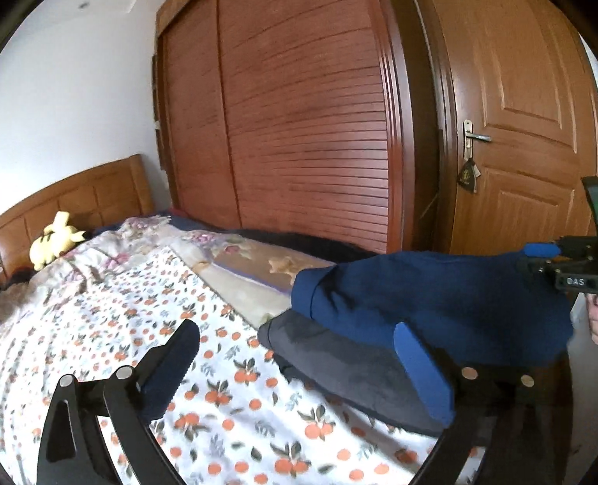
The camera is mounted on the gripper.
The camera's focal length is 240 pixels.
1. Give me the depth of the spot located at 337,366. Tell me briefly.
Depth: 24.6 centimetres.
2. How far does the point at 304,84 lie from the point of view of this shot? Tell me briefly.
About 59.9 centimetres.
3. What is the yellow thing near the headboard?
A plush toy
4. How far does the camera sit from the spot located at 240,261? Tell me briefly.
66.9 centimetres or so.
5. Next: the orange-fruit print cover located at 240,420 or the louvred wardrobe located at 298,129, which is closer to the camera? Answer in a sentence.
The orange-fruit print cover is the nearer one.
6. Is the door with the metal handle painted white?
No, the door is brown.
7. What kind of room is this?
A bedroom
